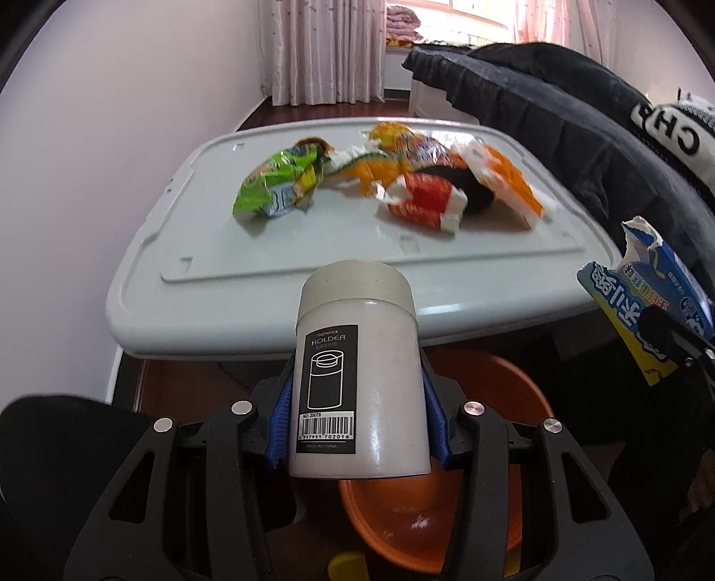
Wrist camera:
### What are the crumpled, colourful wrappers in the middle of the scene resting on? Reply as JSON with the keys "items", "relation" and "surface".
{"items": "crumpled wrappers", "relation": "on", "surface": "white plastic surface"}

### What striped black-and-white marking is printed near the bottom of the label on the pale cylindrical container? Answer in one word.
Barcode

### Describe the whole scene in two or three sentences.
A black gripper with blue pads holds a pale cylindrical container in front of a white plastic surface scattered with crumpled, colourful wrappers. An orange basin sits below, and a second gripper at the right holds a blue and yellow packet. Behind are a bright window with pale curtains and some dark padded fabric.

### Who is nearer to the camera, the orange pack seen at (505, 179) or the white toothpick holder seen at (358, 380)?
The white toothpick holder.

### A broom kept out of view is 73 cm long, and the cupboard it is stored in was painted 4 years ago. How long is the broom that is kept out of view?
The broom is 73 cm long.

